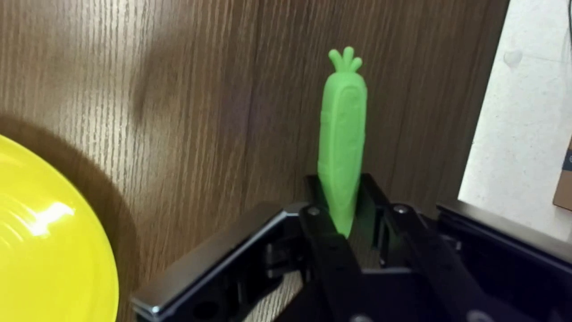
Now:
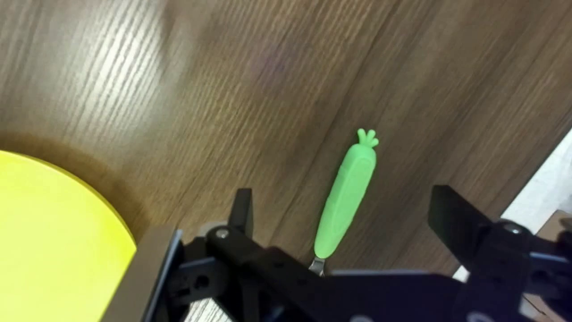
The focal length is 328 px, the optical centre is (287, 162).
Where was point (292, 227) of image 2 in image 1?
[266, 128]
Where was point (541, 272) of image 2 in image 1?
on the gripper
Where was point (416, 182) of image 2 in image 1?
[388, 24]
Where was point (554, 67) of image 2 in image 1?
out of view
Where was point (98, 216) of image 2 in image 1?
[30, 178]
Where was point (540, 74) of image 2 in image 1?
out of view
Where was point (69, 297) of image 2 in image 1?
[38, 302]
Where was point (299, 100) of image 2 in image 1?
out of view
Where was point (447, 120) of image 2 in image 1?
out of view
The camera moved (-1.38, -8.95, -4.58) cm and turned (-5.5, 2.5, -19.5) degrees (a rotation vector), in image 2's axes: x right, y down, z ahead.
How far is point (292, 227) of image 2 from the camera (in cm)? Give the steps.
Same point in image 1: (266, 128)
Lens distortion: small
With the camera's turn undone = (266, 128) rotated by (5.5, -2.5, 19.5) degrees = (270, 89)
Shift in y = 89 - 227 = -138 px
Pixels from centre = 89 - 162 = -73 px
Depth = (focal length * move down - pixels from centre * move ahead) / shift = (328 * (-8.95) - (-73) * (-4.58)) / (-138) = (-2935.6 - 334.34) / (-138) = -3269.94 / (-138) = 23.7 cm
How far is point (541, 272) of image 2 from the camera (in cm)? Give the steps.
Same point in image 1: it moves with the camera, so can't triangulate
Depth ~ 10.7 cm
